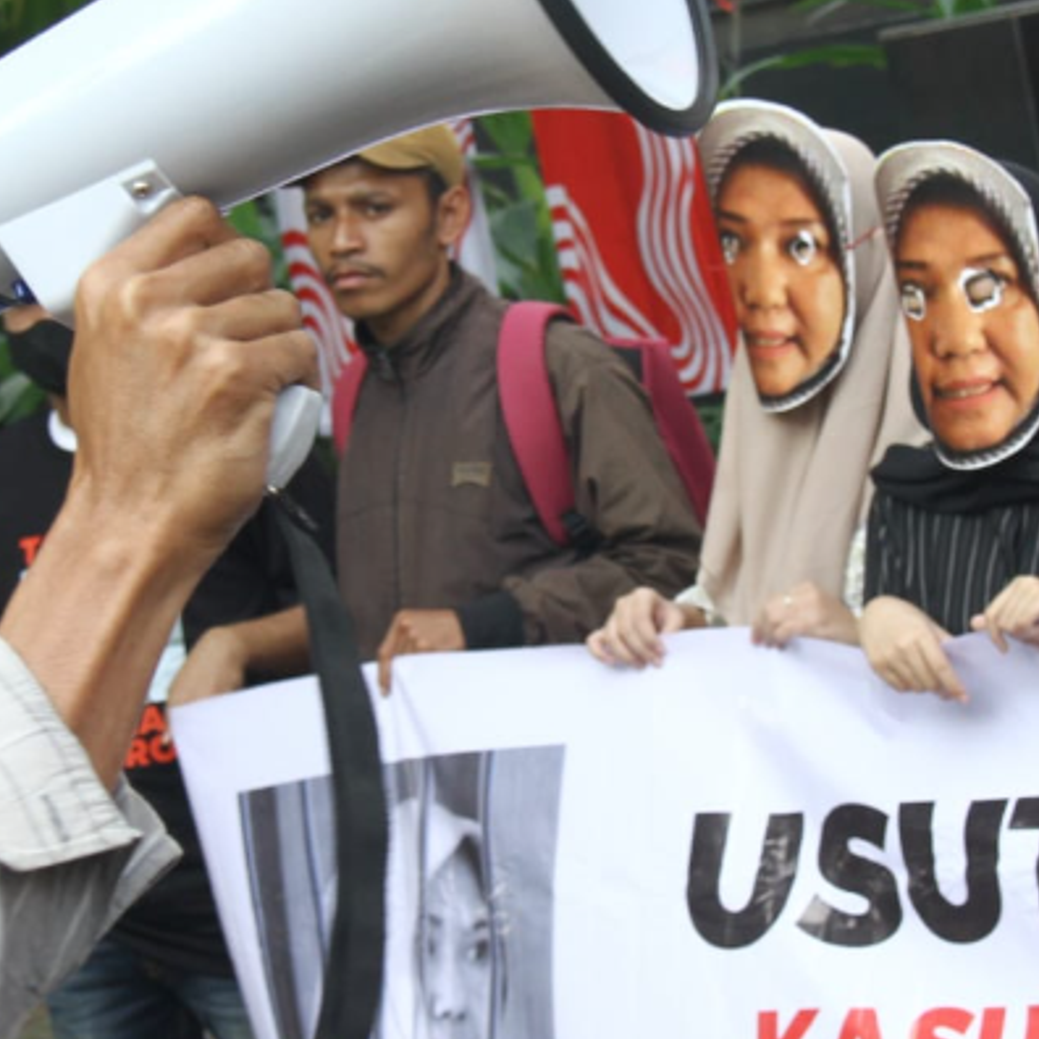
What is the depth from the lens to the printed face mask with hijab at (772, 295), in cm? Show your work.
Opposite edges: (744, 160), (796, 391)
True size across the line of sight ~ 37.1 cm
Apparent size = sqrt((796 - 744)**2 + (391 - 160)**2) = 237 px
Focal length ~ 2220 px
Depth = focal length * true size / apparent size = 2220 * 37.1 / 237 = 347.5 cm
